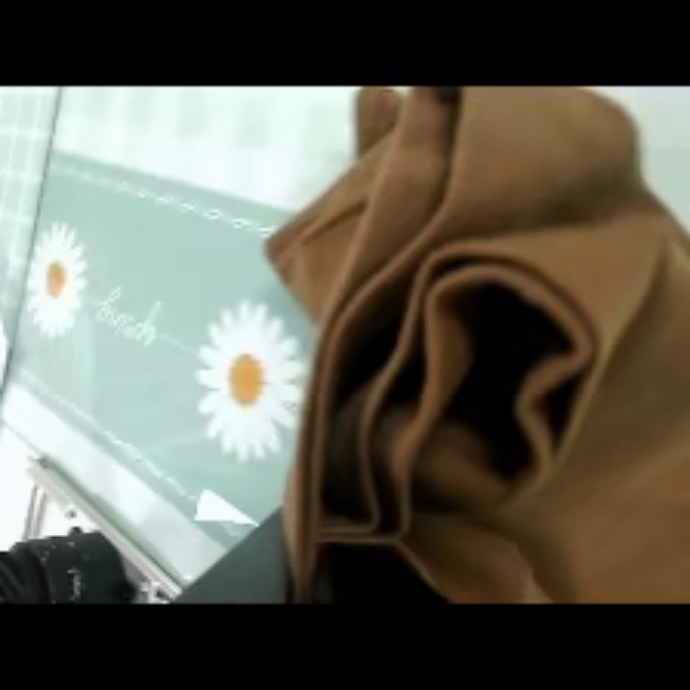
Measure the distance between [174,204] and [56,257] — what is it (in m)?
0.217

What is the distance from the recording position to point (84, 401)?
0.738m

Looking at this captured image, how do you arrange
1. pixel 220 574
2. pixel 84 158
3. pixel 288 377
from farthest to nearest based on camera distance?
pixel 84 158
pixel 288 377
pixel 220 574

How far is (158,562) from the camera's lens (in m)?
0.640

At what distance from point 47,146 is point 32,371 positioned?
255 millimetres

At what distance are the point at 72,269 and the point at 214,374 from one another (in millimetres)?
269

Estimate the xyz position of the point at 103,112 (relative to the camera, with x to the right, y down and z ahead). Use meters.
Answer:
(-0.200, -0.276, 0.720)

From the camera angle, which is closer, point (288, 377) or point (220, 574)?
point (220, 574)

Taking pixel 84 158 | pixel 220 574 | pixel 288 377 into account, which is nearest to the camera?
pixel 220 574

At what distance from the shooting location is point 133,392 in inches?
26.52

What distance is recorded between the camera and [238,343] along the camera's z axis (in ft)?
1.868

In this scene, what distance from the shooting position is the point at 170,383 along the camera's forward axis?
63.3 cm

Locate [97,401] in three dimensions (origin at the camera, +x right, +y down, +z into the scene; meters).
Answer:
(-0.207, 0.019, 0.721)

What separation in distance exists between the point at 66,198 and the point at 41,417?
0.806ft

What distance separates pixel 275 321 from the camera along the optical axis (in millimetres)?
539

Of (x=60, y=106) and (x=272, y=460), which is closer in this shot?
(x=272, y=460)

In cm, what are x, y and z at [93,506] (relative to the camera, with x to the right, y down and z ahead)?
(-20.8, 12.5, 71.5)

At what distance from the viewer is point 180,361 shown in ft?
2.045

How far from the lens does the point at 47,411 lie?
792 millimetres

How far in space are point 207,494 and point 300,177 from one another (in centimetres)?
26.7

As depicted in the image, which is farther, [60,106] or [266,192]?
[60,106]

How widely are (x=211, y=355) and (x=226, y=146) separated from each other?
0.573 ft

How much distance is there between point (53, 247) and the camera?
78.9 centimetres
